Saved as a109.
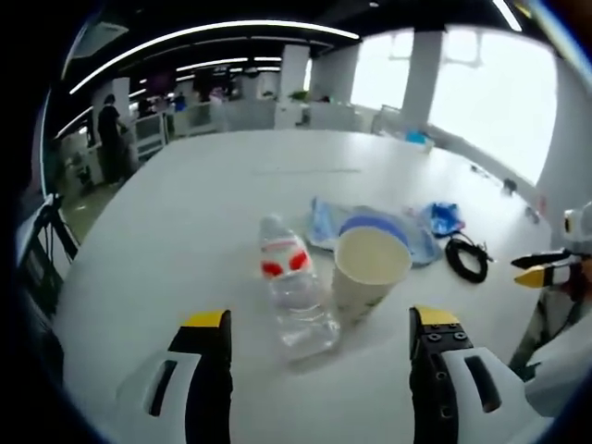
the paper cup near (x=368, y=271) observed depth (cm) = 18.7
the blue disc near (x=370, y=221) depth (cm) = 32.0
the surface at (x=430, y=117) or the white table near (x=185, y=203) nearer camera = white table near (x=185, y=203)
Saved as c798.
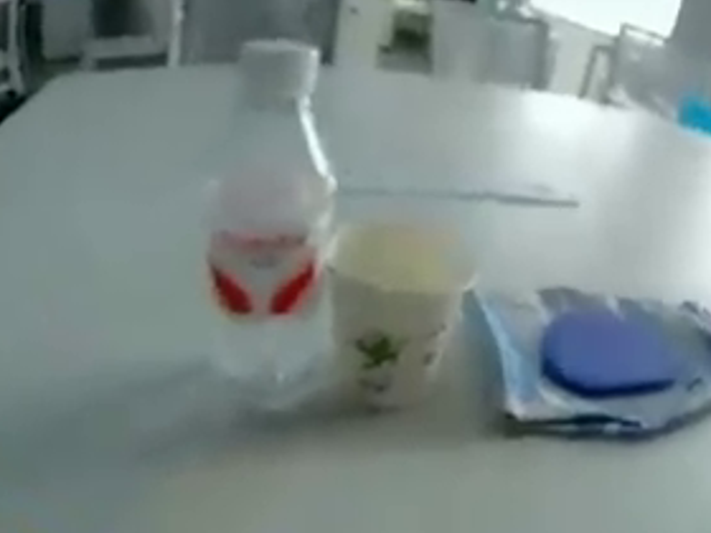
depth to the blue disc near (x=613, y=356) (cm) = 32.3
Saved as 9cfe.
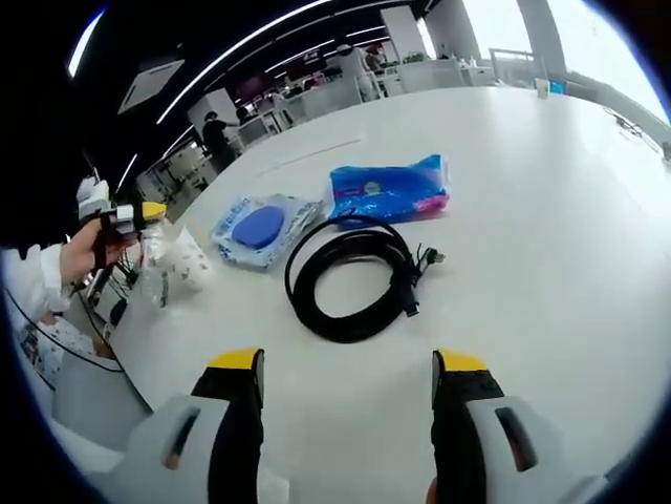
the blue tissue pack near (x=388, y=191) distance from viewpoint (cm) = 23.8
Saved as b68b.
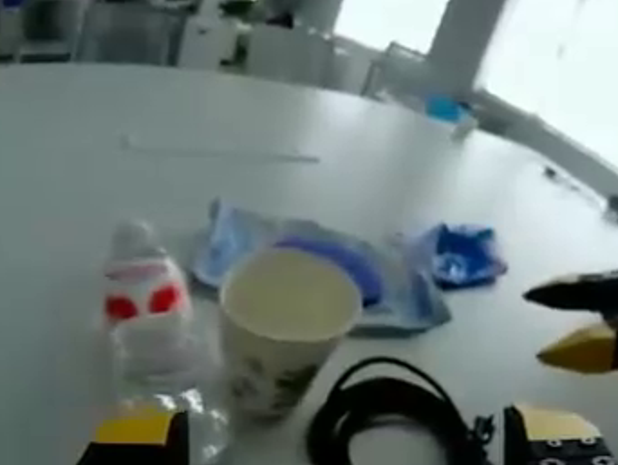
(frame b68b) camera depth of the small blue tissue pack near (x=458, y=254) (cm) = 42.8
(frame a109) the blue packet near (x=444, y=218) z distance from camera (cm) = 36.5
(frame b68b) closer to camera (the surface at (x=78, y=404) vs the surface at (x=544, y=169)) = surface at (x=78, y=404)
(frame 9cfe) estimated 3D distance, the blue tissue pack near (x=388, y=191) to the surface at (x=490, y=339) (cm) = 18.4
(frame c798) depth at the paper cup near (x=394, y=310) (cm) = 23.9
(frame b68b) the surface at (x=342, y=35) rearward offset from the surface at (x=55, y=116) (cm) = 346.4
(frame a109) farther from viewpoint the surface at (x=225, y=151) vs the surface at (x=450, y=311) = surface at (x=225, y=151)
